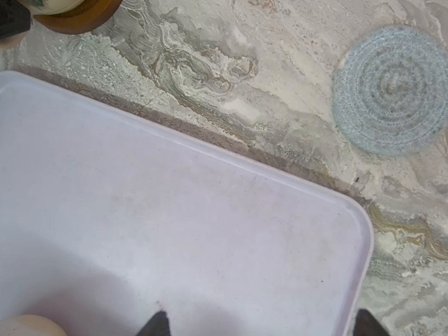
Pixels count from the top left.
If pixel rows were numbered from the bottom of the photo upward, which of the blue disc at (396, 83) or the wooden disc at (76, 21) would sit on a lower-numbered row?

the blue disc

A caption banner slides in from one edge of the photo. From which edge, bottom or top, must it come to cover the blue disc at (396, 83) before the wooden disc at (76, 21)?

bottom

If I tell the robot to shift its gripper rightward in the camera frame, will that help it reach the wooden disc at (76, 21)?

no

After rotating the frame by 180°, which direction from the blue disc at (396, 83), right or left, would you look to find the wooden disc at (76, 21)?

right

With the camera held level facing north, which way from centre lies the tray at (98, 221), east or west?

west

